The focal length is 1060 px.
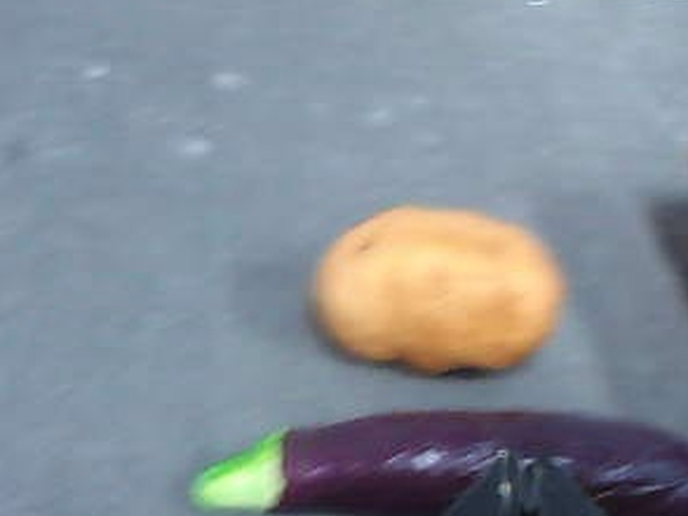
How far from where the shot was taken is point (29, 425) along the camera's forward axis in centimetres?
37.4

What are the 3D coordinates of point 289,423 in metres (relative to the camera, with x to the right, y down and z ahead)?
(-0.019, 0.059, 0.388)

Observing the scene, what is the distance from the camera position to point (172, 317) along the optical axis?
1.399 feet

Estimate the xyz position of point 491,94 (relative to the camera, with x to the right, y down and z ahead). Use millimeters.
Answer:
(86, -96, 621)

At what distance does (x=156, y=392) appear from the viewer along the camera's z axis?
0.39 m

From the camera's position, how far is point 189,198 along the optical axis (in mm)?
494

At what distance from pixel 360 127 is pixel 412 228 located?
0.584 ft

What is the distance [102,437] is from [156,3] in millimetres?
349

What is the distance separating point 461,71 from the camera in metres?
0.64

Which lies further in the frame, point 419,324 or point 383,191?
point 383,191

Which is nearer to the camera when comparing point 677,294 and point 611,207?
point 677,294

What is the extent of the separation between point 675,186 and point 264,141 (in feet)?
0.72

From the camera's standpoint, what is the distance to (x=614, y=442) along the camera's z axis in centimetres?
34.5

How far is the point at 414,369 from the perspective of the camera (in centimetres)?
41.8

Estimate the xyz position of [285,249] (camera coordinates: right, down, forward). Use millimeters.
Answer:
(-25, -4, 472)

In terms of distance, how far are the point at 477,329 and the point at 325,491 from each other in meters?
0.09

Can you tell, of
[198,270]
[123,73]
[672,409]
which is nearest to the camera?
[672,409]

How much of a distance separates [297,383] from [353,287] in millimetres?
42

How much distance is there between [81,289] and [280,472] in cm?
13.4

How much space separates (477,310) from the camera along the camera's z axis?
1.276ft

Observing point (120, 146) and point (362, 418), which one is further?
point (120, 146)

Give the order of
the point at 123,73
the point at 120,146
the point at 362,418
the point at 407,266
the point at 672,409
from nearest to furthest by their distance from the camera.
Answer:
the point at 362,418, the point at 407,266, the point at 672,409, the point at 120,146, the point at 123,73

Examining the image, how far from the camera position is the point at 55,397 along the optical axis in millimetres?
385
